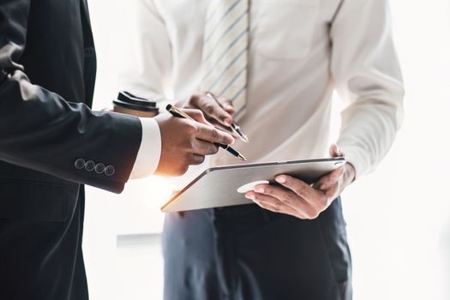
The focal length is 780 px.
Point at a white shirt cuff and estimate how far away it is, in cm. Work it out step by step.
Position in the image: (147, 150)
Endpoints: (142, 177), (153, 119)
Size in the image = √((153 − 142)² + (177 − 119)²) = 59 px
Actual size ≈ 8.8 cm
Distance from the camera = focal length × actual size ÷ size in the image = 780 × 8.8 ÷ 59 = 116.3 cm
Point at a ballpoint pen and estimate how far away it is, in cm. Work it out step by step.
Position in the image: (188, 117)
Endpoints: (167, 105), (246, 160)
Size in the image = √((246 − 167)² + (160 − 105)²) = 96 px
Actual size ≈ 14.7 cm
Distance from the camera = focal length × actual size ÷ size in the image = 780 × 14.7 ÷ 96 = 119.4 cm
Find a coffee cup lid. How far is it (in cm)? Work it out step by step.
Position in the image: (135, 102)
Endpoints: (114, 99), (158, 109)
Size in the image = √((158 − 114)² + (109 − 99)²) = 45 px
Actual size ≈ 8.0 cm
Distance from the camera = focal length × actual size ÷ size in the image = 780 × 8.0 ÷ 45 = 138.7 cm
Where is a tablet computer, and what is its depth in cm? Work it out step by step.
Position in the image: (243, 182)
Endpoints: (161, 207), (343, 158)
Size in the image = √((343 − 161)² + (207 − 158)²) = 188 px
Actual size ≈ 30.2 cm
Distance from the camera = focal length × actual size ÷ size in the image = 780 × 30.2 ÷ 188 = 125.3 cm
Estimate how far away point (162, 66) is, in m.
1.697
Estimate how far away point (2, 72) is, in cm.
103.0
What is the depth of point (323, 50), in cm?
156.2
